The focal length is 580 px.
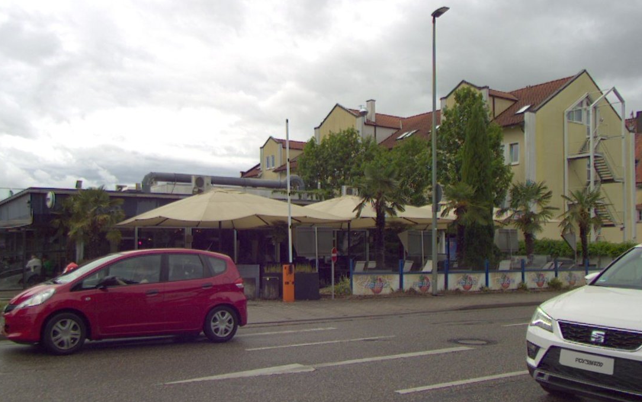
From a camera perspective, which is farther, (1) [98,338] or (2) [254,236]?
(2) [254,236]

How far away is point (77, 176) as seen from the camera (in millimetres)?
23478

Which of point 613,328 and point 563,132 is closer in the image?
point 613,328

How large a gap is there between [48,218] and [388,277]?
13822 millimetres

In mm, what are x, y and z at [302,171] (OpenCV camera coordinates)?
(-1666, -2391, 49632)

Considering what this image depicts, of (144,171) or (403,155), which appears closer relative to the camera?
(144,171)

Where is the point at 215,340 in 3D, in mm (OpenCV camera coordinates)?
(-1709, 2158, 9179)

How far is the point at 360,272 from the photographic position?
17.6m

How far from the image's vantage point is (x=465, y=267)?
67.2 ft

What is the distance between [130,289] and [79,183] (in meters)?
12.7

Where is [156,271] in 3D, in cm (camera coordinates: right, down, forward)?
(-273, 112, 936)

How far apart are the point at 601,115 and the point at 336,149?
20.7 m

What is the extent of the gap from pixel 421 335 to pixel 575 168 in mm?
40412

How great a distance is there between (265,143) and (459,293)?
52.6 m

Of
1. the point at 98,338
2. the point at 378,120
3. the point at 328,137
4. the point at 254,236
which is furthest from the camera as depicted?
the point at 378,120

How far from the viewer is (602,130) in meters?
47.0

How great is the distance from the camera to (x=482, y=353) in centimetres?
813

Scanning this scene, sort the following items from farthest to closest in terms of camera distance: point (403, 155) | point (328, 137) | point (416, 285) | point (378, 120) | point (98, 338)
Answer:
point (378, 120) → point (328, 137) → point (403, 155) → point (416, 285) → point (98, 338)

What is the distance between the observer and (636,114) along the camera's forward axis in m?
71.5

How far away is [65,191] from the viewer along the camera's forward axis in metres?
22.9

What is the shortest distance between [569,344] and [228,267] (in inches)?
218

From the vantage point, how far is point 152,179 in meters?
44.8

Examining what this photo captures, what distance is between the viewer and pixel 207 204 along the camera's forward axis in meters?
18.6
